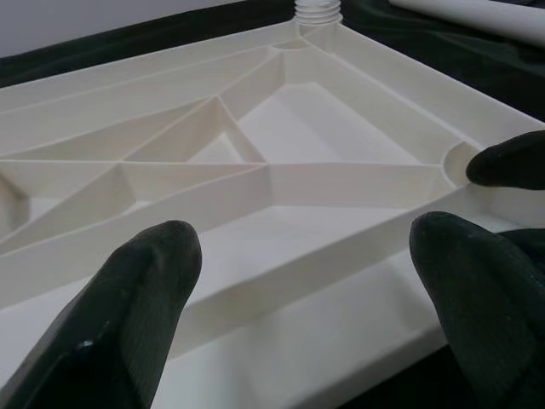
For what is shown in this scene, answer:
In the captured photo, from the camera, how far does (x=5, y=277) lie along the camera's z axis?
6.44 inches

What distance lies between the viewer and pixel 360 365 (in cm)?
13.2

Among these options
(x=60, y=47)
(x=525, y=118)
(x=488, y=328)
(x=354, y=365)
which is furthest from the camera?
(x=60, y=47)

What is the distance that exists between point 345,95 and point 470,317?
24.1 centimetres

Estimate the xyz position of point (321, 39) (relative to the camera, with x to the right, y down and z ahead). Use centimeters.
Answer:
(4.3, -15.5, 32.7)

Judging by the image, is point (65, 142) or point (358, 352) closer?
point (358, 352)

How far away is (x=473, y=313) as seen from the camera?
73 millimetres

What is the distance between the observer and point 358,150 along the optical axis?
0.784 ft

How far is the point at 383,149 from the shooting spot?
23.7 centimetres

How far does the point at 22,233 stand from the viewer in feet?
0.561

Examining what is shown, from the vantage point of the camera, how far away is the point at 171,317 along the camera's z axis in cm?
8.3

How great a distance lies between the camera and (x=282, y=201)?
0.676ft

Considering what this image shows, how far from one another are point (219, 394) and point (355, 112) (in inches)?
8.76

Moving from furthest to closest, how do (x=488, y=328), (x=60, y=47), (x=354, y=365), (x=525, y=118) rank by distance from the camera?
(x=60, y=47), (x=525, y=118), (x=354, y=365), (x=488, y=328)

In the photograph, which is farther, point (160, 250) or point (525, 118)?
point (525, 118)

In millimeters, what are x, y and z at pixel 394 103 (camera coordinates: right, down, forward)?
(82, -69, 239)

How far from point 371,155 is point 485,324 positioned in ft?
0.574

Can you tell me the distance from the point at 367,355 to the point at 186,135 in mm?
180

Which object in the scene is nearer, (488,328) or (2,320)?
(488,328)

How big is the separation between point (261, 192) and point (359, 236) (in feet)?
0.232

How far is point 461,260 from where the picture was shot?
7.8 centimetres

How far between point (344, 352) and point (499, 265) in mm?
88

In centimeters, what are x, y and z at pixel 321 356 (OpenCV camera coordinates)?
(1.9, 6.2, 14.1)
